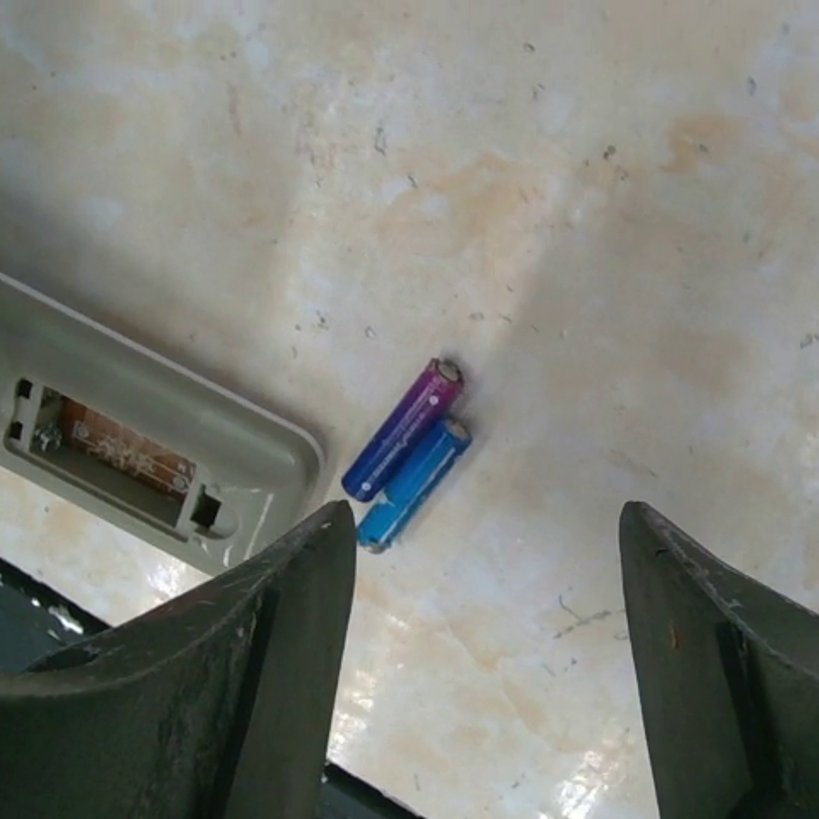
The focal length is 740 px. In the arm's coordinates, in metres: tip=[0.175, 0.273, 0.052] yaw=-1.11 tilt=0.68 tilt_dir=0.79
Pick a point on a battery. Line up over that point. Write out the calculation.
Battery: at (444, 444)
Where the gripper would land: (529, 459)
Offset right in the picture ≈ -0.020 m
Offset up in the picture ≈ 0.004 m
Picture right, in the arm's axes = (cos(yaw), sin(yaw)) = (cos(-1.11), sin(-1.11)) = (0.445, -0.896)
Picture up, in the arm's axes = (-sin(yaw), cos(yaw)) = (0.896, 0.445)
Move = offset right × picture right + offset up × picture up = -0.020 × (0.445, -0.896) + 0.004 × (0.896, 0.445) = (-0.005, 0.020) m
New position = tip + move = (0.175, 0.273) + (-0.005, 0.020) = (0.170, 0.293) m
Length of the move = √((-0.005)² + 0.020²) = 0.021 m
Lined up before the move (within 0.02 m)? 0.021 ≥ 0.02, so no
